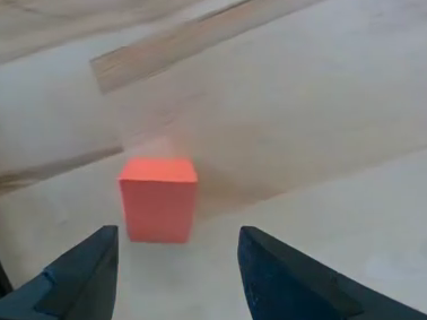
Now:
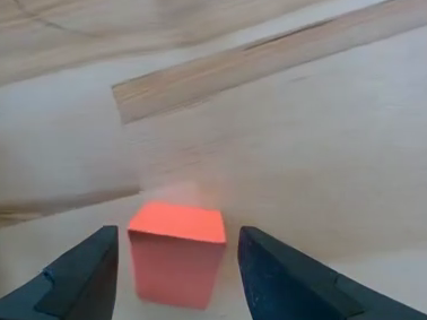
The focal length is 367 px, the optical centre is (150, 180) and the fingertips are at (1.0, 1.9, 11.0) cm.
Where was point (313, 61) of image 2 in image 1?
[258, 27]
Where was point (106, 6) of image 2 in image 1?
out of view
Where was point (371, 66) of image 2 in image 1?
[305, 28]
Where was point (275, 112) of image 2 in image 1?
[229, 73]
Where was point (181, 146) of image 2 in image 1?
[153, 108]
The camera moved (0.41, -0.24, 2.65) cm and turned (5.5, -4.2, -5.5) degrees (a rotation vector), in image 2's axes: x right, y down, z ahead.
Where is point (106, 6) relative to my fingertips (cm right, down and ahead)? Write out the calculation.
Same point in image 1: out of view, so can't triangulate
Depth ≈ 13.8 cm
Right of the camera = (x - centre x) * depth / focal length = (106 - 150) * 13.8 / 367 = -1.7 cm
Down from the camera = (y - centre y) * depth / focal length = (6 - 180) * 13.8 / 367 = -6.5 cm
From the fingertips = (right, down, depth) - fingertips = (-1.7, -6.5, 13.8) - (1.0, 1.9, 11.0) = (-2.7, -8.4, 2.8) cm
Between the fingers? no
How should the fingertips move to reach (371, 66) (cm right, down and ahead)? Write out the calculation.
Same point in image 1: (305, 28)
Lens distortion: small
Without the rotation = (305, 28) rotated by (-5.5, 4.2, 5.5) degrees = (344, 80)
Shift in x = 344 - 371 = -27 px
Pixels from centre = 344 - 150 = 194 px
Depth = (focal length * move right - pixels from centre * move ahead) / shift = (367 * 0.41 - 194 * 2.65) / (-27) = (150.47 - 514.1) / (-27) = -363.63 / (-27) = 13.5 cm
Right of the camera = (x - centre x) * depth / focal length = (371 - 150) * 13.5 / 367 = 8.1 cm
Down from the camera = (y - centre y) * depth / focal length = (66 - 180) * 13.5 / 367 = -4.2 cm
From the fingertips = (right, down, depth) - fingertips = (8.1, -4.2, 13.5) - (1.0, 1.9, 11.0) = (7.1, -6.1, 2.5) cm
Between the fingers? no
